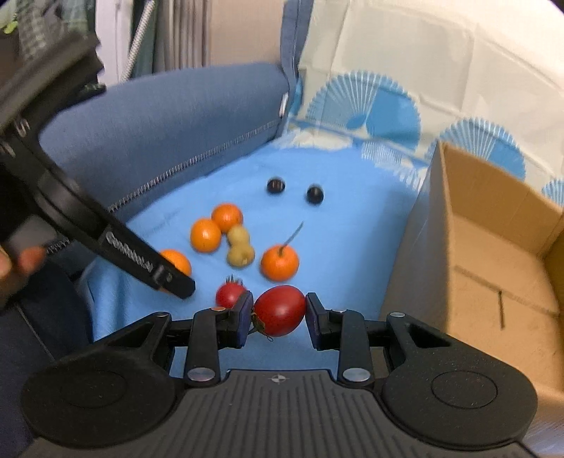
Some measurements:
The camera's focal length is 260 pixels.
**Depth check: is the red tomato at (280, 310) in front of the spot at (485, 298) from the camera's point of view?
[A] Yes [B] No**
A

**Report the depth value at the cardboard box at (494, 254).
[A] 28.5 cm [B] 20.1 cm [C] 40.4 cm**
A

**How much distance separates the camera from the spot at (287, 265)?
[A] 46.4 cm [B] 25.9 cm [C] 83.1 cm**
B

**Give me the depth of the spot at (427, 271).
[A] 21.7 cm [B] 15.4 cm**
B

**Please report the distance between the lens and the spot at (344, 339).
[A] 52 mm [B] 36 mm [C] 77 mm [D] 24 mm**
C

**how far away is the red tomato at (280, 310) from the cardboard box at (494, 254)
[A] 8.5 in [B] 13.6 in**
B

